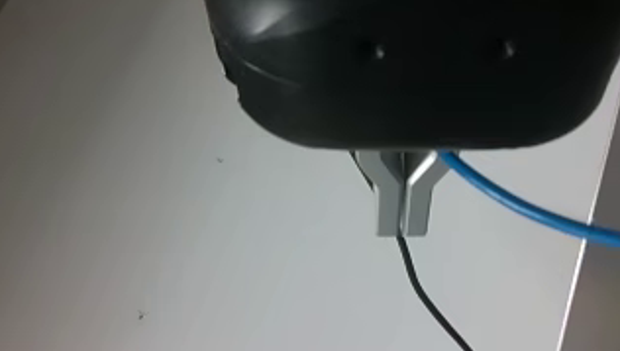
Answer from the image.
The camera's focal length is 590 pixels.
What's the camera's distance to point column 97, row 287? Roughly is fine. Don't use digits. One hundred forty-three centimetres
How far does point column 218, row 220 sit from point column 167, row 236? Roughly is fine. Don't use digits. Thirteen centimetres
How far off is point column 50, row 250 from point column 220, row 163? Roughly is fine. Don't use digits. Forty-nine centimetres
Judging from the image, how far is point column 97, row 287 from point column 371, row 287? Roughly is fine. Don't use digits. Sixty-seven centimetres
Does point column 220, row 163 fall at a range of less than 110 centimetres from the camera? No
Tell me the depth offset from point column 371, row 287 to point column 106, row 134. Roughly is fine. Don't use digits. Fifty-two centimetres
